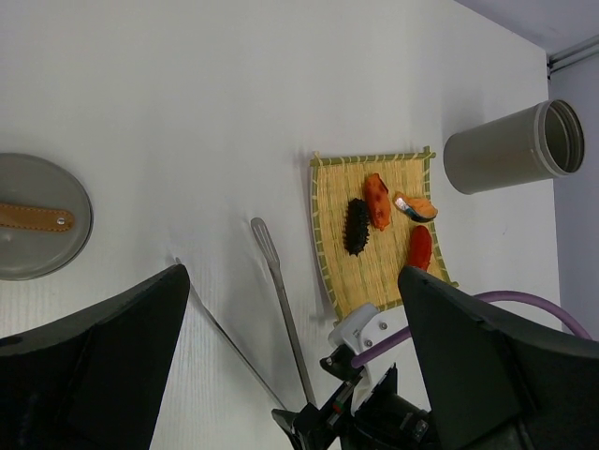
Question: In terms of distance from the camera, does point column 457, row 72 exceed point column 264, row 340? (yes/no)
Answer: yes

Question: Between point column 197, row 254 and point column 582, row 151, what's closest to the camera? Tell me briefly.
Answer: Point column 197, row 254, I think.

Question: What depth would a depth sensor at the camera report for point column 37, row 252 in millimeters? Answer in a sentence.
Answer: It's about 305 millimetres away.

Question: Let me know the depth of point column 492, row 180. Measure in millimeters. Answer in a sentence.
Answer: It's 545 millimetres away.

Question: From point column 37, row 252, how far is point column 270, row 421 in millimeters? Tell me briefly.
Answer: Close to 291 millimetres.

